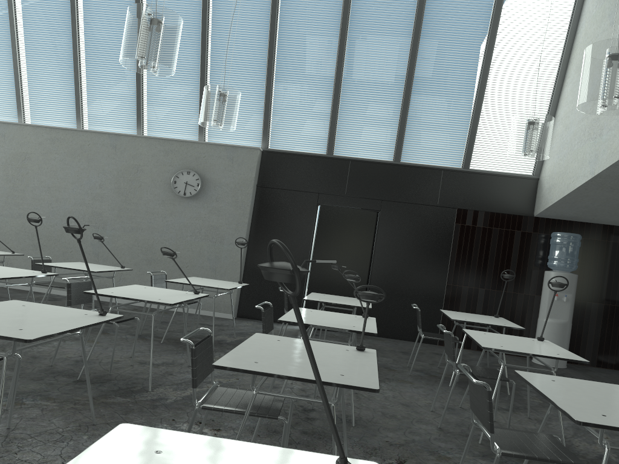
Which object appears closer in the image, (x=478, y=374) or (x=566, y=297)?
(x=478, y=374)

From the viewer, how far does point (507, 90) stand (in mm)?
7336

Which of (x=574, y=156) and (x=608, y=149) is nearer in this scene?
(x=608, y=149)

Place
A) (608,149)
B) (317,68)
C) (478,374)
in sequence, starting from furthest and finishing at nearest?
(317,68)
(608,149)
(478,374)

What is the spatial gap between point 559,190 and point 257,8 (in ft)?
15.6

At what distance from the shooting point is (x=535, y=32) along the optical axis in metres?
7.13

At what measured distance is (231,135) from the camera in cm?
811

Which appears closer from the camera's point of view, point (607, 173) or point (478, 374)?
point (478, 374)

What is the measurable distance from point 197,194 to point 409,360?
3.94 metres

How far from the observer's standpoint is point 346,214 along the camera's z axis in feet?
25.5

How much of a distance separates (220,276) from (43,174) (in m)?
3.19

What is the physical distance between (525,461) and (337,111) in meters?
5.75

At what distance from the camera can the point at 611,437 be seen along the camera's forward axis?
13.7ft

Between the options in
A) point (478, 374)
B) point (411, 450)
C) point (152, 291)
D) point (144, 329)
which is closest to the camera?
point (411, 450)

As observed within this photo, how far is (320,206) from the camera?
768 centimetres

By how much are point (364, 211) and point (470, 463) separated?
16.0ft

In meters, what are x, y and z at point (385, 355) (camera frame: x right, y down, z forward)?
(0.92, 1.48, 6.42)

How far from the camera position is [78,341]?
205 inches

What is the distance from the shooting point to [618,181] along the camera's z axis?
5.73 meters

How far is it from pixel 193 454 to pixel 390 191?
6742mm

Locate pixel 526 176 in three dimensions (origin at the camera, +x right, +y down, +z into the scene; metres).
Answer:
(3.09, -0.79, 7.62)

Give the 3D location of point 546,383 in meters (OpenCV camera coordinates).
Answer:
(1.18, 0.76, 2.68)

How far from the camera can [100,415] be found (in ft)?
10.9
